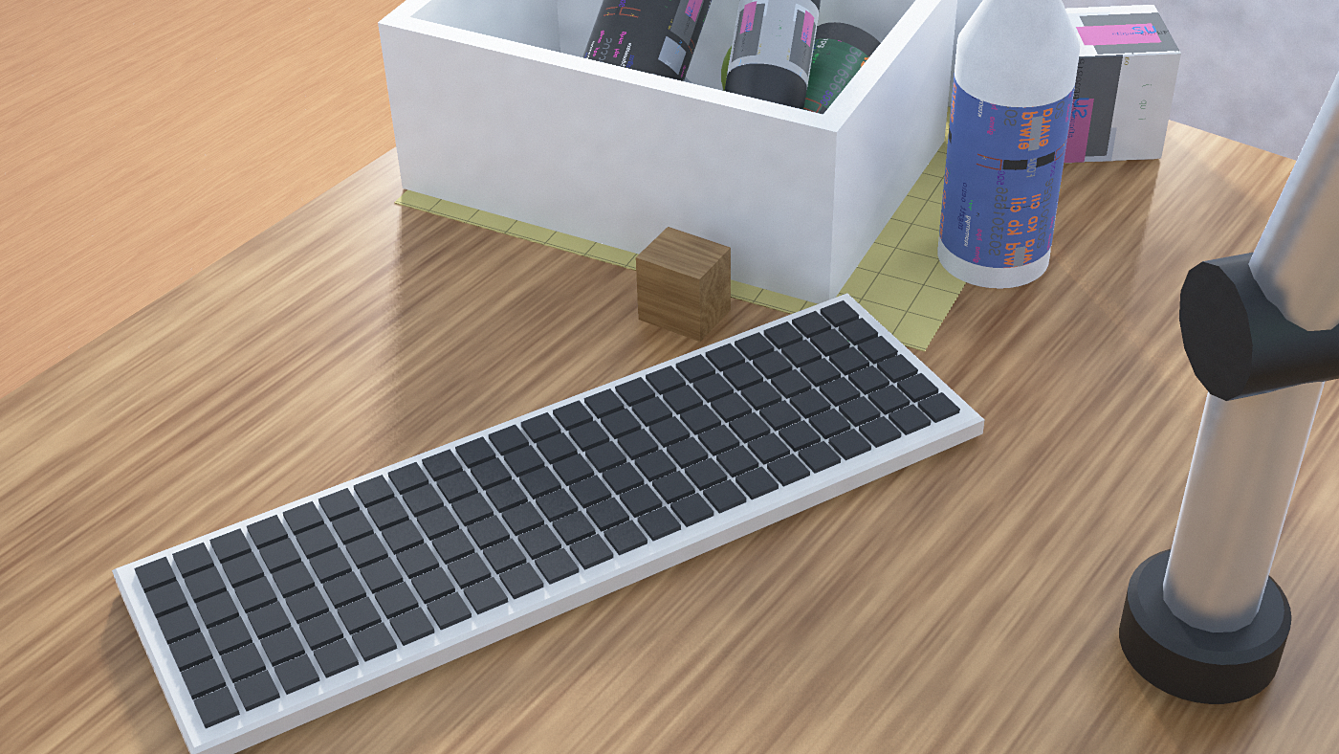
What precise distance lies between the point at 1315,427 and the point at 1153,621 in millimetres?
214

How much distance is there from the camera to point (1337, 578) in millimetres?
838

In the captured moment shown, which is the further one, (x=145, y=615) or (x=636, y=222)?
(x=636, y=222)

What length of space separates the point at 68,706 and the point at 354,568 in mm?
144

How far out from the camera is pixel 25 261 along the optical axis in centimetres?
245.8

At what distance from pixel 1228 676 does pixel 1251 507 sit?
0.300ft

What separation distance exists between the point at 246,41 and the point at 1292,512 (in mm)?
2400

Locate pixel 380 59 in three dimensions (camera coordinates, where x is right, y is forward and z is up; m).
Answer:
(-0.485, 2.879, 0.532)

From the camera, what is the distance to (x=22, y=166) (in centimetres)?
265.1

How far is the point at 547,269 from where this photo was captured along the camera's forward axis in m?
1.048

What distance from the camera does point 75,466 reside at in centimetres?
92.1

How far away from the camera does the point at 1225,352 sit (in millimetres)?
669

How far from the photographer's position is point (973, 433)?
91.6 cm

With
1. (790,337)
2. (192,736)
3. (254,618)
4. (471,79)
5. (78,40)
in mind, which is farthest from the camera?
(78,40)

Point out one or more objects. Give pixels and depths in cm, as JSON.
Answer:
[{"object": "block", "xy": [684, 283], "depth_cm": 97.0}]

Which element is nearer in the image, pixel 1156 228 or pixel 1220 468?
pixel 1220 468

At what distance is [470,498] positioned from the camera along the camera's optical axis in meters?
0.869

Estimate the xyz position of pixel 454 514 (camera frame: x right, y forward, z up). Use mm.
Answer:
(-108, 865, -69)
